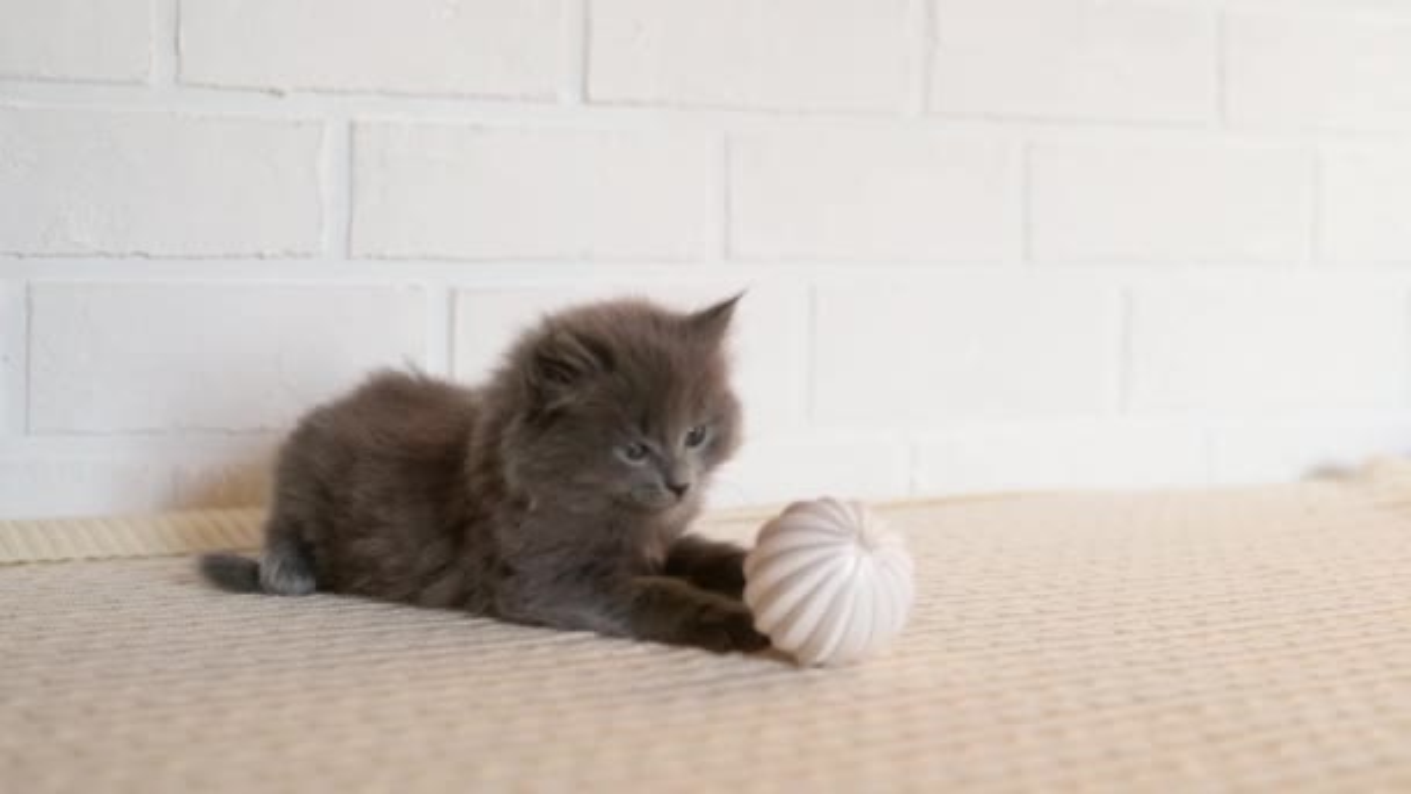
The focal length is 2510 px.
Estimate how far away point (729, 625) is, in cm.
107.7
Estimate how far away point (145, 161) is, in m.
1.323
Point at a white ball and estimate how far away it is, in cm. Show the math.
Location: (829, 581)
Edge pixels: (750, 551), (906, 616)
Size in pixels = √((906 − 750)² + (616 − 551)²) = 169 px
Real size ≈ 6.9 cm
Depth = focal length × real size / size in pixels = 2510 × 6.9 / 169 = 102.5 cm
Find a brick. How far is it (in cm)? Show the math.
Location: (207, 354)
Edge pixels: (31, 367), (421, 335)
Size in pixels = √((421 − 31)² + (367 − 335)²) = 391 px
Real size ≈ 21.0 cm
Depth = focal length × real size / size in pixels = 2510 × 21.0 / 391 = 134.8 cm
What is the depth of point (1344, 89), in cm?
158.9
